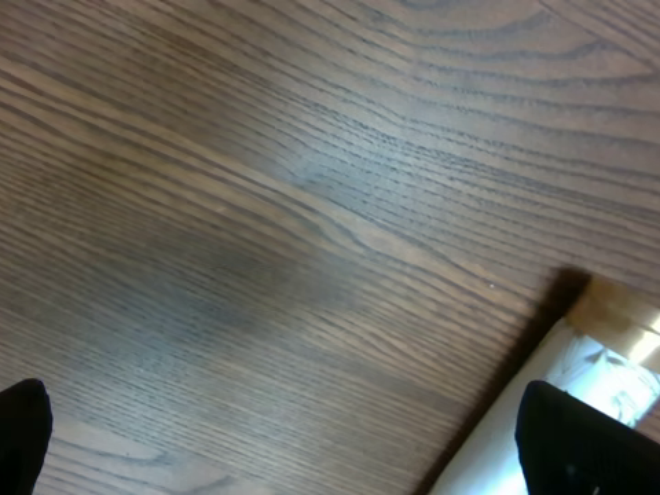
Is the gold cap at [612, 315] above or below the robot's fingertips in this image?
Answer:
above
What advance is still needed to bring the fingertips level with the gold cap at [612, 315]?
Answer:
102 millimeters
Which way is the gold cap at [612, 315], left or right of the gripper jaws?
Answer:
right
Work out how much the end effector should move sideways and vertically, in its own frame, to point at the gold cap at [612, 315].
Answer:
right: 157 millimeters; down: 47 millimeters
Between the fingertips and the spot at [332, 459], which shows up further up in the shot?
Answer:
the fingertips
